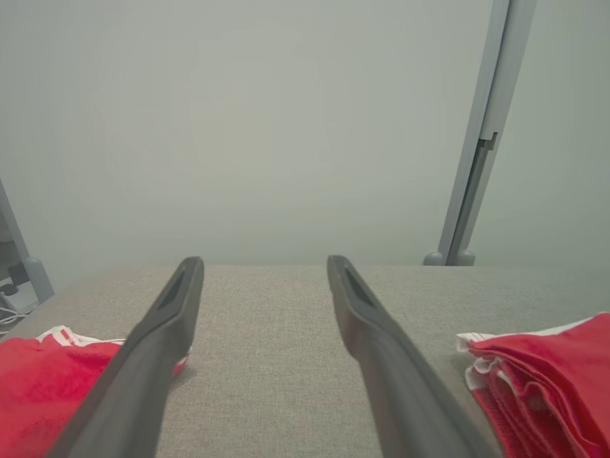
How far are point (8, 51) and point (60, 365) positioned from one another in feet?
2.067

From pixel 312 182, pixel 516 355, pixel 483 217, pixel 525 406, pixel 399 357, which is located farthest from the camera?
pixel 483 217

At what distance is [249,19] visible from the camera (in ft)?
1.731

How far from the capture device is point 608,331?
240 millimetres

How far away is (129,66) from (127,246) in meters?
0.372

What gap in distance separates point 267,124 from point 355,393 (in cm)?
50.0

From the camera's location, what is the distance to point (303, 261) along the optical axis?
2.368 feet

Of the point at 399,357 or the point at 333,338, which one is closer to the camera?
the point at 399,357

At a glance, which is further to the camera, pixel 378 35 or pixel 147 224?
pixel 147 224

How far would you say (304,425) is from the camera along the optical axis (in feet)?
0.688

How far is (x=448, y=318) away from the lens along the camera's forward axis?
1.065ft

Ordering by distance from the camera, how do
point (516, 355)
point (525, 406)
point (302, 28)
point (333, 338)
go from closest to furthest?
point (525, 406) → point (516, 355) → point (333, 338) → point (302, 28)

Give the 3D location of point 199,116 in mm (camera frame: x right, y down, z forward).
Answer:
(-198, -213, 580)

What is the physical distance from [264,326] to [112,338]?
15.2cm

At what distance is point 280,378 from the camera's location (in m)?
0.245

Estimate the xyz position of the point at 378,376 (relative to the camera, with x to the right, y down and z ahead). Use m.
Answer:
(0.016, 0.032, 0.067)

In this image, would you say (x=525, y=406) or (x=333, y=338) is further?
(x=333, y=338)

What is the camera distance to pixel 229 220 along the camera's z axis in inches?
26.34

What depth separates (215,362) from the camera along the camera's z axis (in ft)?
0.842

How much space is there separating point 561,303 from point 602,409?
0.714ft

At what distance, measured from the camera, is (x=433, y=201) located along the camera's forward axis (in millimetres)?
693

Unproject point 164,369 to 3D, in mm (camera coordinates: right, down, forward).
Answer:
(-33, 33, 68)

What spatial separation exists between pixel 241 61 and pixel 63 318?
0.488 metres
